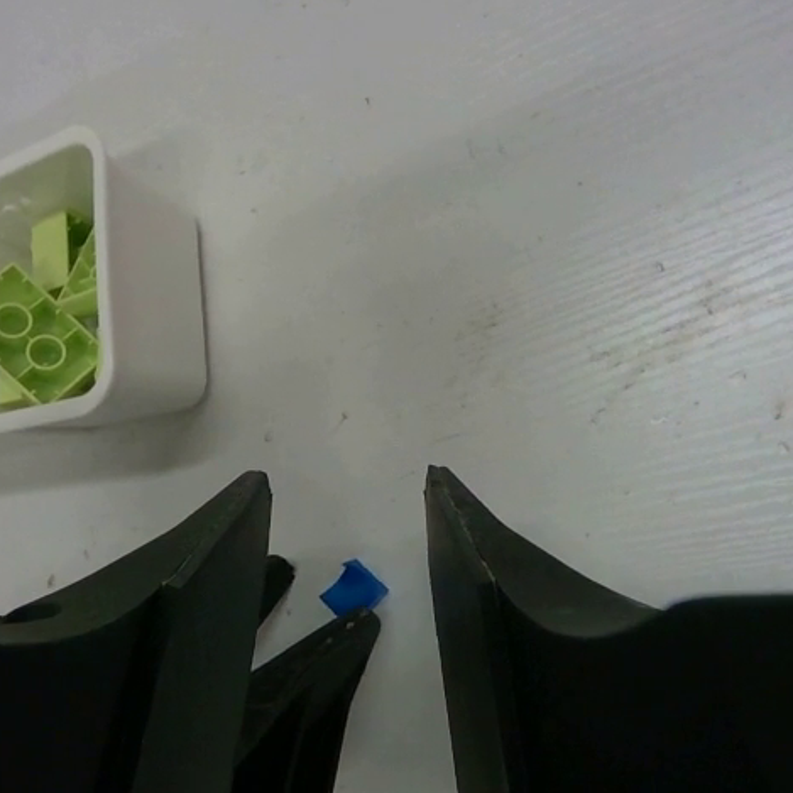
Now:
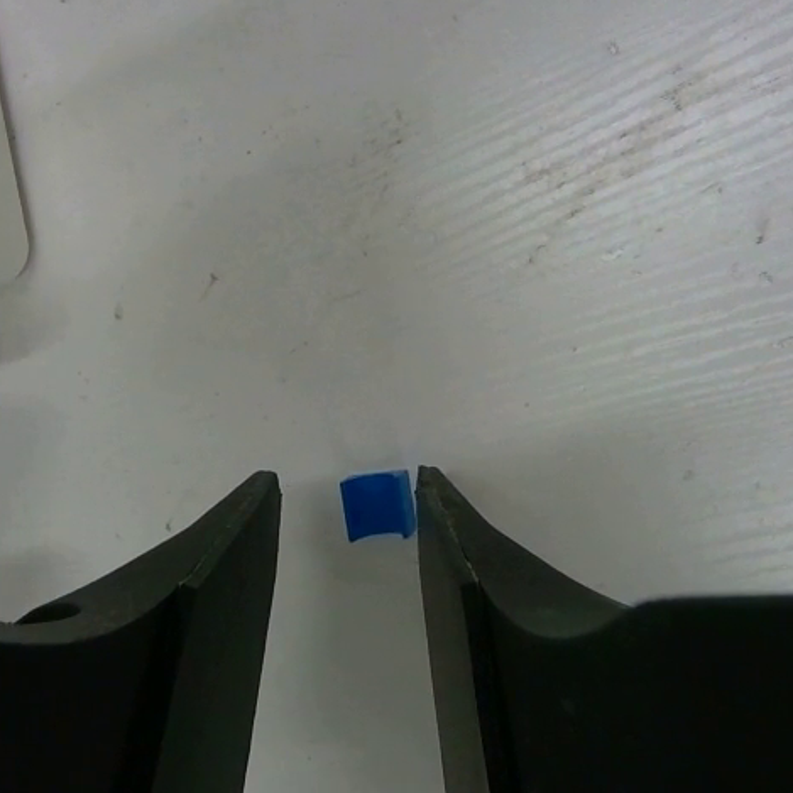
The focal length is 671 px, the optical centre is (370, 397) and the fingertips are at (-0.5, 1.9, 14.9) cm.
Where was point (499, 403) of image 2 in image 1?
[565, 531]
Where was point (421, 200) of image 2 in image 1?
[509, 369]
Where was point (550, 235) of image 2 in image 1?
[608, 402]
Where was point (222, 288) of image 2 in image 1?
[350, 424]
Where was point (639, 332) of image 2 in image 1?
[680, 483]
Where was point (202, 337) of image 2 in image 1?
[330, 461]
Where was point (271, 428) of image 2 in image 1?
[379, 538]
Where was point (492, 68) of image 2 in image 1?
[567, 275]
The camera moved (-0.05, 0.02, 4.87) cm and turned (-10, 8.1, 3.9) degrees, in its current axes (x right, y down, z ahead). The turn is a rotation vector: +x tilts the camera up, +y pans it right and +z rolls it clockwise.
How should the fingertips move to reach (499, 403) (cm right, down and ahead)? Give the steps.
Same point in image 1: (565, 531)
Lens distortion: small
Without the rotation = (565, 531) rotated by (10, -8.1, -3.9) degrees = (467, 400)
Parallax in x = 467 − 499 = -32 px
Pixels from centre = 467 − 370 = 97 px
Depth = (focal length × move right − pixels from centre × move ahead) ÷ parallax = (671 × (-0.05) − 97 × 4.87) ÷ (-32) = (-33.55 − 472.39) ÷ (-32) = -505.94 ÷ (-32) = 15.8 cm
Right of the camera = (x − centre x) × depth ÷ focal length = (499 − 370) × 15.8 ÷ 671 = 3.0 cm
Down from the camera = (y − centre y) × depth ÷ focal length = (403 − 397) × 15.8 ÷ 671 = 0.1 cm
Offset = (right, down, depth) − fingertips = (3.0, 0.1, 15.8) − (-0.5, 1.9, 14.9) = (3.5, -1.8, 0.9) cm
Between the fingers? no
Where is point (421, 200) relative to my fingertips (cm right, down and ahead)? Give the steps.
Same point in image 1: (509, 369)
Lens distortion: small
Without the rotation = (509, 369) rotated by (10, -8.1, -3.9) degrees = (408, 245)
Parallax in y = 245 − 200 = 45 px
Pixels from centre = 245 − 397 = -152 px
Depth = (focal length × move down − pixels from centre × move ahead) ÷ parallax = (671 × 0.02 − (-152) × 4.87) ÷ 45 = (13.42 − (-740.24)) ÷ 45 = 753.66 ÷ 45 = 16.7 cm
Right of the camera = (x − centre x) × depth ÷ focal length = (421 − 370) × 16.7 ÷ 671 = 1.3 cm
Down from the camera = (y − centre y) × depth ÷ focal length = (200 − 397) × 16.7 ÷ 671 = -4.9 cm
Offset = (right, down, depth) − fingertips = (1.3, -4.9, 16.7) − (-0.5, 1.9, 14.9) = (1.8, -6.8, 1.8) cm
Between the fingers? no
